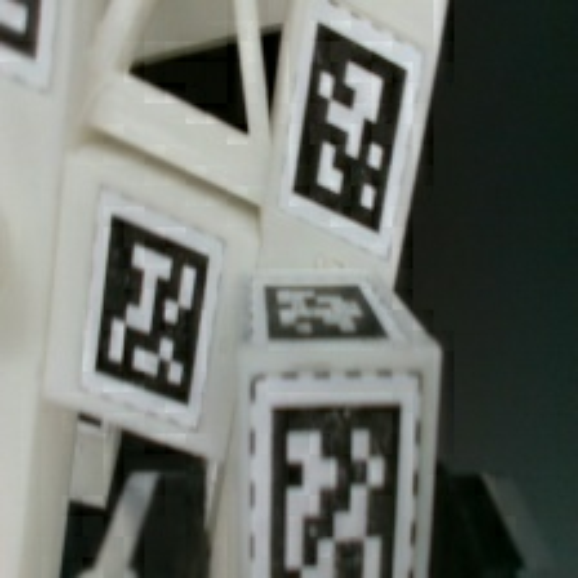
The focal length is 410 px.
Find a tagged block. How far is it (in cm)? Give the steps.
Position in the image: (339, 406)
Edge pixels: (241, 424), (434, 424)
Span in the image = 434 - 241 = 193 px
Actual span ~ 3.2 cm
Distance = focal length * actual span / span in the image = 410 * 3.2 / 193 = 6.8 cm
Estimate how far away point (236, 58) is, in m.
0.175
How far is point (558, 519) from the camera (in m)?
0.232
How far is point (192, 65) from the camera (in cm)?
17.4
